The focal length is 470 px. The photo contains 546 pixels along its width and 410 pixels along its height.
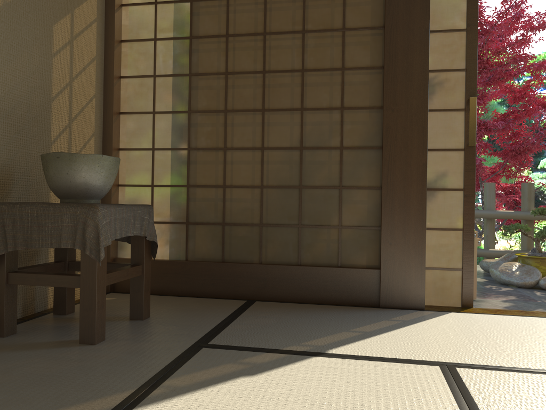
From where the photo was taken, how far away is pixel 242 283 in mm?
3063

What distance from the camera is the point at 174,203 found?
321cm

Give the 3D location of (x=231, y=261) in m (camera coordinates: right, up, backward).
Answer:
(-0.28, -0.37, -3.13)

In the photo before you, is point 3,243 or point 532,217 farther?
point 532,217

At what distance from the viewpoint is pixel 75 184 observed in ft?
7.03

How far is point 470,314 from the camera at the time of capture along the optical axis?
269cm

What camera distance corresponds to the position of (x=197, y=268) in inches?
123

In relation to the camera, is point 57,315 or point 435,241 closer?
point 57,315

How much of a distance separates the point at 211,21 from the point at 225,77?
1.28 ft

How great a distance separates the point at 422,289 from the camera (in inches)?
111

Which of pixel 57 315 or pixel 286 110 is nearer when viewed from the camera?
pixel 57 315

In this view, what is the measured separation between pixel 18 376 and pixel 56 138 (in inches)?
60.1

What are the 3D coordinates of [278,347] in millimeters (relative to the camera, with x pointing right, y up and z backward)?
(24, -602, -1997)

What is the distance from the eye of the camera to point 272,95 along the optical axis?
3.08m

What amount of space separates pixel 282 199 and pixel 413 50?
1199 mm

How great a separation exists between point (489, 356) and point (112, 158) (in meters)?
1.86

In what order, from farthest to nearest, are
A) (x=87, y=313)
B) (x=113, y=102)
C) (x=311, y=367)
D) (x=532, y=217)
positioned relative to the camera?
(x=532, y=217) > (x=113, y=102) > (x=87, y=313) > (x=311, y=367)

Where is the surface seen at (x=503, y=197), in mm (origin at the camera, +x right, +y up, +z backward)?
(2909, 98, -5965)

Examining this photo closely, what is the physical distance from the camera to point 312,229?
9.93ft

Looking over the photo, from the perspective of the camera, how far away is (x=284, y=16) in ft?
10.1

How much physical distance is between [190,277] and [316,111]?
1360 mm

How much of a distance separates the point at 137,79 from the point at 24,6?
895mm

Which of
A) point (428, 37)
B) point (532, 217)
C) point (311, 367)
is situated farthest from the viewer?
point (532, 217)
